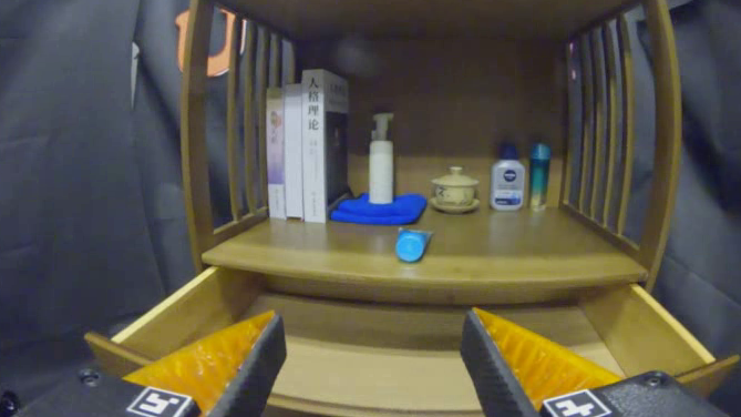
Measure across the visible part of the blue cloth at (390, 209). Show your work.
Physical span ≈ 15.1 cm
Edge pixels: (335, 209), (424, 209)
Span in the image = 424 - 335 = 89 px
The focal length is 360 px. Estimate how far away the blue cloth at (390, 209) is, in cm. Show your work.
Depth = focal length × physical span / span in the image = 360 × 15.1 / 89 = 61.1 cm
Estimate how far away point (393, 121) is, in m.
0.690
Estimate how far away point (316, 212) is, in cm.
57.2
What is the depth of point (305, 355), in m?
0.365
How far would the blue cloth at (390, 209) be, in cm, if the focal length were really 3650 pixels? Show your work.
Depth = focal length × physical span / span in the image = 3650 × 15.1 / 89 = 619.3 cm
